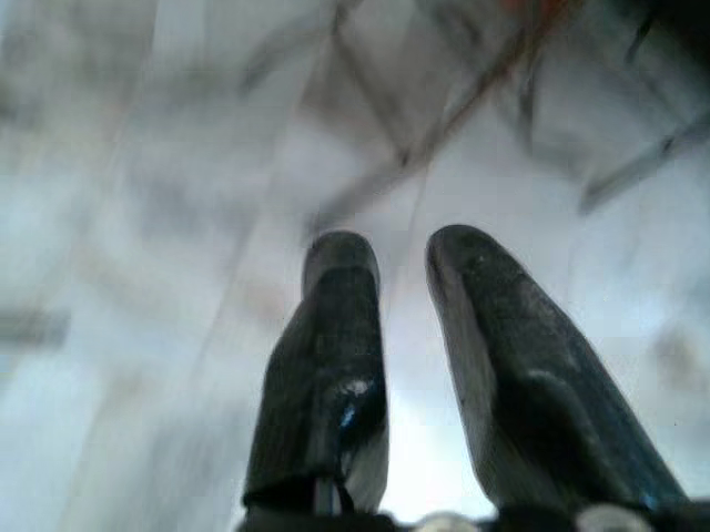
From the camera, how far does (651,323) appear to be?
0.84 metres

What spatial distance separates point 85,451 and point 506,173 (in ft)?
3.00

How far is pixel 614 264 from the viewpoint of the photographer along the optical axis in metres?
0.87

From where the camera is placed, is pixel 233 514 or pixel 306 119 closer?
pixel 233 514

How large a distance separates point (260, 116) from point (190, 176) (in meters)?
0.20

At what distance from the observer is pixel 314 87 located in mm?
1005

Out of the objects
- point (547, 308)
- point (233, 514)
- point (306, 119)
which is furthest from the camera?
point (306, 119)

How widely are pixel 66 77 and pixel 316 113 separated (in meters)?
0.54

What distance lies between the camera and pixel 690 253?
2.982ft

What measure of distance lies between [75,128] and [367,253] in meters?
1.01

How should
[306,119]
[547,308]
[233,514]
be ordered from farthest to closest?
[306,119], [233,514], [547,308]

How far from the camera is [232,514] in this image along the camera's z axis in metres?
0.62

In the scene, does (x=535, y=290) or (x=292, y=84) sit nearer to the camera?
(x=535, y=290)

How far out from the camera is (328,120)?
0.96 meters

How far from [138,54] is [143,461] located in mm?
856

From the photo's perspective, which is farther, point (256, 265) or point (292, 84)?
point (292, 84)

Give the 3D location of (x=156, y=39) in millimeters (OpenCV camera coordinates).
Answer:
(-460, -522, 1019)

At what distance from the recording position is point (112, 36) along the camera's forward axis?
3.298 feet

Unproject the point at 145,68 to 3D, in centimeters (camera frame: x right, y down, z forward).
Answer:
(-46.2, -43.2, 97.0)

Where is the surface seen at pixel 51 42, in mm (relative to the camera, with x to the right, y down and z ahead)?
(-673, -491, 973)

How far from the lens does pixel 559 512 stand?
6.0 centimetres

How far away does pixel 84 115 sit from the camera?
2.932ft

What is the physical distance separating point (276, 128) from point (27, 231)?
0.51 metres
